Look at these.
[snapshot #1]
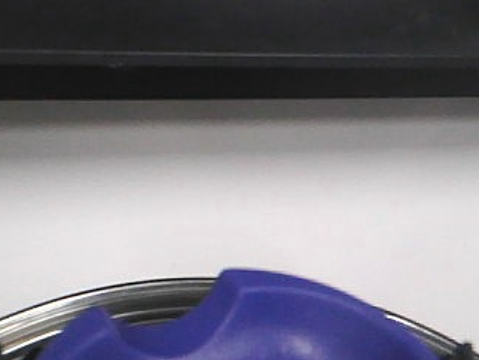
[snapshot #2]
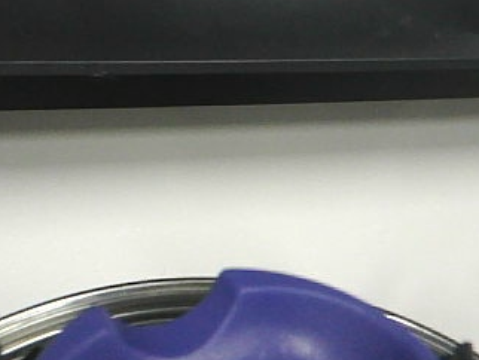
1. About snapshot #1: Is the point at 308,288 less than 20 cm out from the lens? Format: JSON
{"value": true}
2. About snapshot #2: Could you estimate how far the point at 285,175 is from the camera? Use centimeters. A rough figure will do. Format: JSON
{"value_cm": 44}
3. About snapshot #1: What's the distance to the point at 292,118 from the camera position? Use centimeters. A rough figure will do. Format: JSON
{"value_cm": 43}
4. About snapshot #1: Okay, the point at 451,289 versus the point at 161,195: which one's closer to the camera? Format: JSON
{"value": "point at 161,195"}
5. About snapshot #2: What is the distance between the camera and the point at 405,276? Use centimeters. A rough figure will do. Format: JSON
{"value_cm": 49}
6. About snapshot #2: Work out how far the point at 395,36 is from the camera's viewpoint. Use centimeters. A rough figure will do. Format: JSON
{"value_cm": 39}
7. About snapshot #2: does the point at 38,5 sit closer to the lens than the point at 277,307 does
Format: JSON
{"value": false}
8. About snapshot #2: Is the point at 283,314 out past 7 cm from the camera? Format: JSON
{"value": true}
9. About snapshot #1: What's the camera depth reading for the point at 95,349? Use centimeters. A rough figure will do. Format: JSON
{"value_cm": 10}
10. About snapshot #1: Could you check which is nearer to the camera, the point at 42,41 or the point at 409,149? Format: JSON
{"value": "point at 42,41"}
